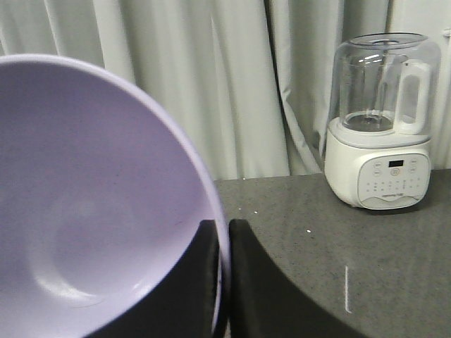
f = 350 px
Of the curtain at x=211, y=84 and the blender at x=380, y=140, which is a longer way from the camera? the curtain
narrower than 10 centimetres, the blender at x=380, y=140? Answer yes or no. no
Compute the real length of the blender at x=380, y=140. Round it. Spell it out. forty centimetres
